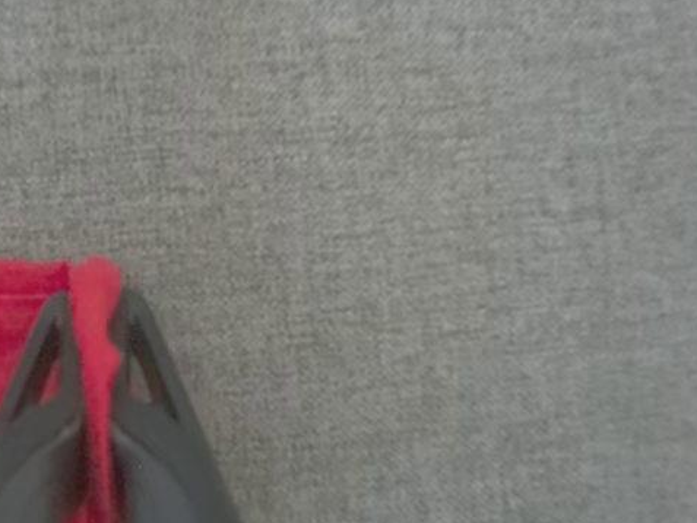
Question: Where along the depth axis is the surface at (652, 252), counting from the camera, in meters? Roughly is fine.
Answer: From the lens, the surface at (652, 252) is about 0.12m away.

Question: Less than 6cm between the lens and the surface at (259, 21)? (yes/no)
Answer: No

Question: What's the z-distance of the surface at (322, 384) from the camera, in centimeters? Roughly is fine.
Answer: The surface at (322, 384) lies at roughly 10cm from the camera.

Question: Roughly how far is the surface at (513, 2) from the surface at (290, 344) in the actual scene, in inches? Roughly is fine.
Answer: Straight-line distance, the surface at (513, 2) to the surface at (290, 344): 2in.

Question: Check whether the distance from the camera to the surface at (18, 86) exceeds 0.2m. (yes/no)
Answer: No

